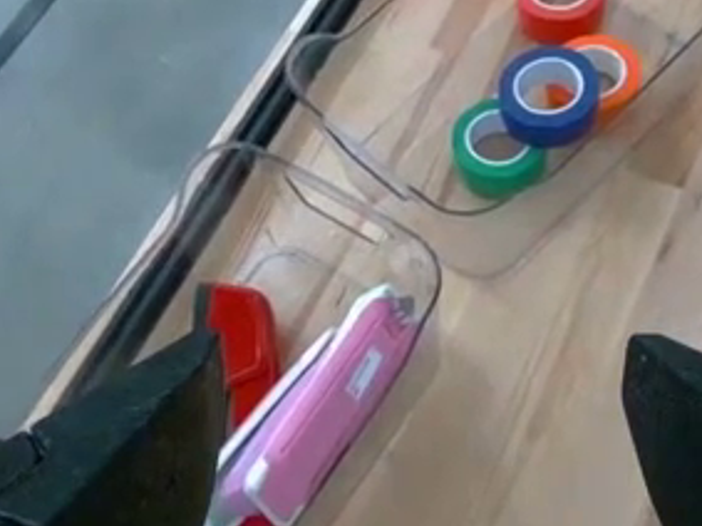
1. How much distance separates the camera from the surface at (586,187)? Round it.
around 51cm
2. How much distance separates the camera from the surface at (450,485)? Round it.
around 45cm
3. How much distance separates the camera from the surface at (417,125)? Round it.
around 56cm
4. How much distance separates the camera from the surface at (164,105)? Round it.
around 177cm
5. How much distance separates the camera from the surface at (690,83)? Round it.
around 53cm
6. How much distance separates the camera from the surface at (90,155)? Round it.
around 176cm
